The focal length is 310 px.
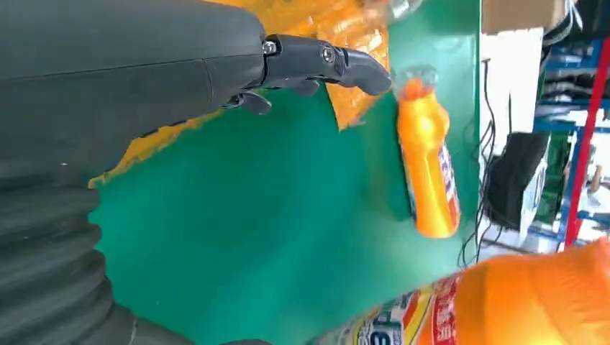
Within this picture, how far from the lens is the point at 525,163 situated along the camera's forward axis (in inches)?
33.19

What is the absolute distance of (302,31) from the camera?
1.015 ft

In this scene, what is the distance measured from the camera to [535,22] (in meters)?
0.587

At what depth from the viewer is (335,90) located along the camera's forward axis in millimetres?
363

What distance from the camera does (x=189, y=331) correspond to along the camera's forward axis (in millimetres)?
296

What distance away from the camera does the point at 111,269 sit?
0.237 m

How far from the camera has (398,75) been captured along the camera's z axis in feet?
1.460

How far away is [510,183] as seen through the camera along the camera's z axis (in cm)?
84.9

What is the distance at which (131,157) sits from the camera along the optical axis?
9.15 inches
